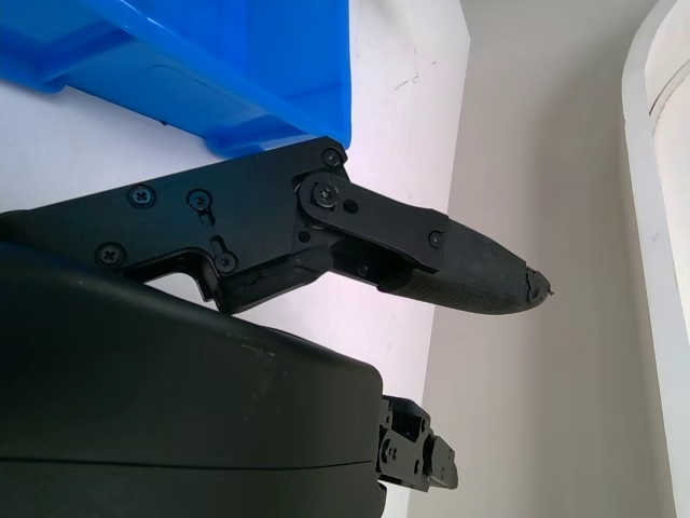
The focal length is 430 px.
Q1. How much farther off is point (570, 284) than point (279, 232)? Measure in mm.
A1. 445mm.

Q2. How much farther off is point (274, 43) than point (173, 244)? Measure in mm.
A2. 185mm.

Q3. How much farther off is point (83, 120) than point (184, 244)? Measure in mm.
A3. 107mm.

